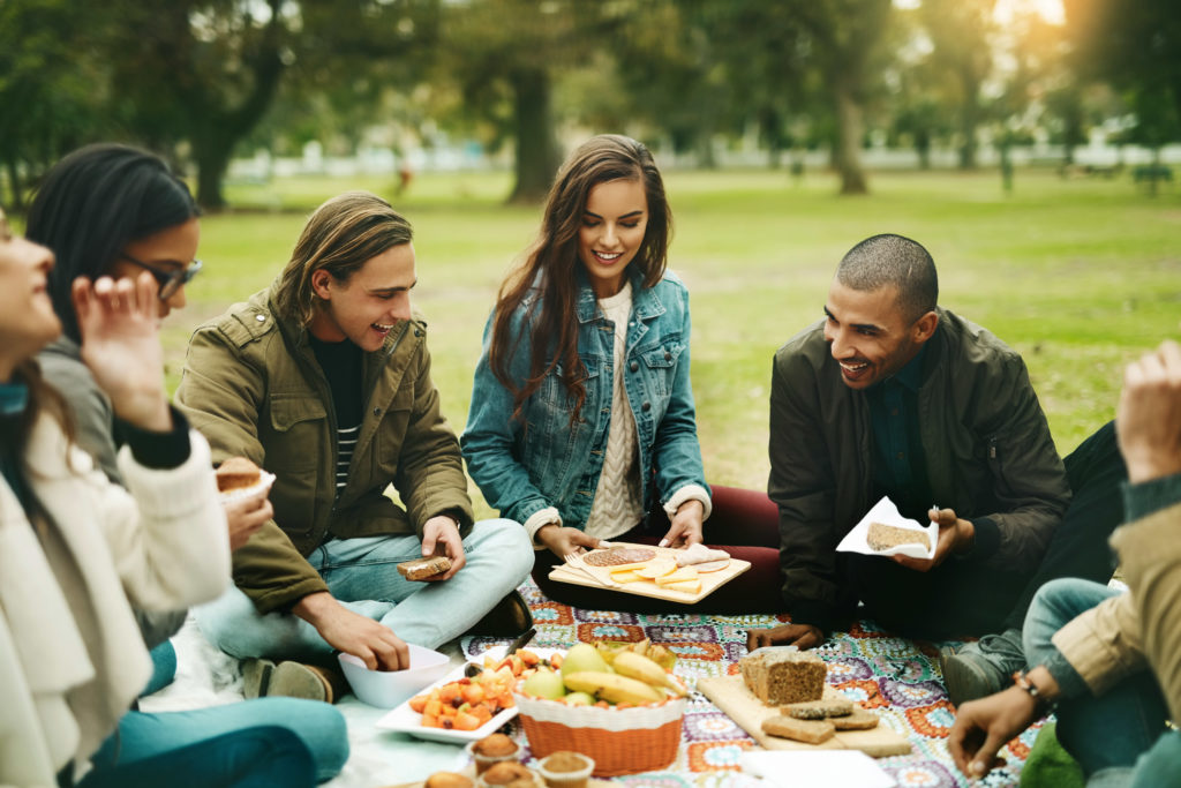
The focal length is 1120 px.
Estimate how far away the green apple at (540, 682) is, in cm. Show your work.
Edge pixels: (521, 687), (565, 687)
Actual span ≈ 12.2 cm
Span in the image = 565 - 521 = 44 px
Depth = focal length * actual span / span in the image = 1120 * 12.2 / 44 = 310.5 cm
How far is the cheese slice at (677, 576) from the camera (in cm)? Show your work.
Edge pixels: (655, 580), (699, 573)
Actual span ≈ 14.9 cm
Span in the image = sqrt((699 - 655)^2 + (580 - 573)^2) = 45 px
Depth = focal length * actual span / span in the image = 1120 * 14.9 / 45 = 370.8 cm
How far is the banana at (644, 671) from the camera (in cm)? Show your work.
Edge pixels: (611, 663), (686, 690)
Actual span ≈ 22.5 cm
Span in the image = sqrt((686 - 611)^2 + (690 - 663)^2) = 80 px
Depth = focal length * actual span / span in the image = 1120 * 22.5 / 80 = 315.0 cm
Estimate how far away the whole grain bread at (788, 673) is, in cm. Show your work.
Edge pixels: (741, 675), (826, 675)
Actual span ≈ 25.8 cm
Span in the image = 826 - 741 = 85 px
Depth = focal length * actual span / span in the image = 1120 * 25.8 / 85 = 340.0 cm
